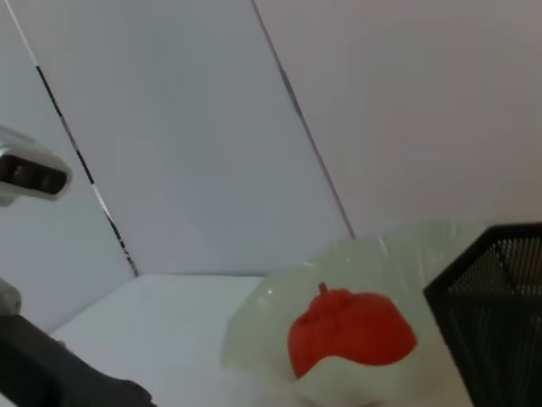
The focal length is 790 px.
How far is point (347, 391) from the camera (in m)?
0.501
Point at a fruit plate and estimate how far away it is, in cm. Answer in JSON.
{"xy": [369, 268], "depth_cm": 65.2}
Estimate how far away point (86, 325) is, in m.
0.942
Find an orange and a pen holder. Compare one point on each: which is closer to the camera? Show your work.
Orange: pixel (349, 336), depth: about 52.5 cm
Pen holder: pixel (515, 333), depth: about 36.7 cm
Depths: 36.7 < 52.5
Closer to the camera: pen holder
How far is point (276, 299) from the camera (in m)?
0.639
